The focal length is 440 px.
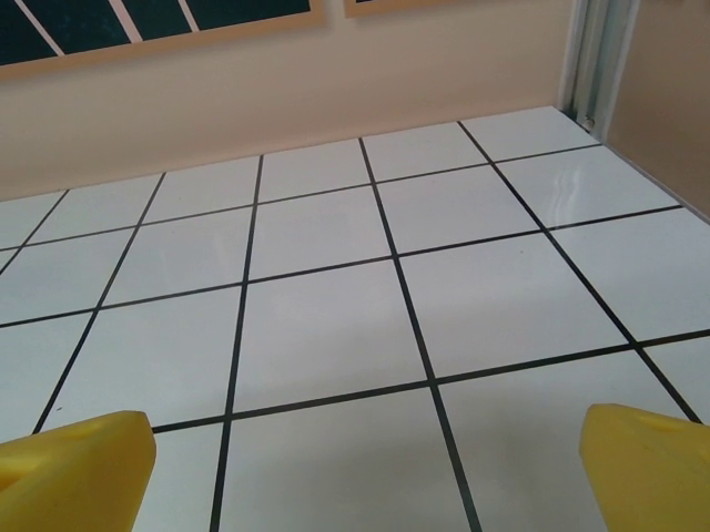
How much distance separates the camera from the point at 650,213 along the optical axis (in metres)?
0.289

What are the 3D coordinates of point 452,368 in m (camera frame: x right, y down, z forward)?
(0.048, 0.048, 0.216)

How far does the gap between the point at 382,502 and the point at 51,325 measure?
241 millimetres

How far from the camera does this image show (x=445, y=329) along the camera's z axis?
0.236 m

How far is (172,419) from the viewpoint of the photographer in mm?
215

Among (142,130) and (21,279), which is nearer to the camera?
(21,279)

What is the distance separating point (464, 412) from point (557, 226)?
0.158m

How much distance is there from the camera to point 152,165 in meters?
0.466

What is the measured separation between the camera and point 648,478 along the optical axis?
7.2 centimetres

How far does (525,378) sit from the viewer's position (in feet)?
0.678

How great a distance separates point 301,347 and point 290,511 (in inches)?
3.37

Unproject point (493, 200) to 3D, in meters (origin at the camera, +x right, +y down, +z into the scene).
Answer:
(0.103, -0.053, 0.325)

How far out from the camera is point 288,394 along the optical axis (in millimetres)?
218

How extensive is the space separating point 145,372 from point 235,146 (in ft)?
0.950

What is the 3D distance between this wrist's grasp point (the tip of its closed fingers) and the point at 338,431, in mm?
113

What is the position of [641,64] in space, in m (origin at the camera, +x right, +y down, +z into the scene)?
(0.248, -0.178, 0.374)

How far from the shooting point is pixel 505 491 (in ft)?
0.556

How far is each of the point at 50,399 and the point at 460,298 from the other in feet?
0.765

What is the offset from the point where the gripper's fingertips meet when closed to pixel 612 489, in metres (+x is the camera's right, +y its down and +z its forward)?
(0.047, 0.007, -0.011)

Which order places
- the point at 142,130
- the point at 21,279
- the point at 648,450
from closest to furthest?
the point at 648,450 → the point at 21,279 → the point at 142,130

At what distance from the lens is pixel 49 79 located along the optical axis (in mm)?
411

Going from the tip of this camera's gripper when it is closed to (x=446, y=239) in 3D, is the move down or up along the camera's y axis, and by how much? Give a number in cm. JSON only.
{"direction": "up", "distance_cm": 5.5}

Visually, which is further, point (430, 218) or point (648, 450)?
point (430, 218)

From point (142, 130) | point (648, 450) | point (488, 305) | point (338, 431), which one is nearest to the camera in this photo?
point (648, 450)

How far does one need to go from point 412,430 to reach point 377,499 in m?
0.033

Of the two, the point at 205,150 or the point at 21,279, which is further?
the point at 205,150

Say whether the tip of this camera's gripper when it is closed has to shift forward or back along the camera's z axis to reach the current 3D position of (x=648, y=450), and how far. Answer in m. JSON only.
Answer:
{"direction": "back", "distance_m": 0.022}
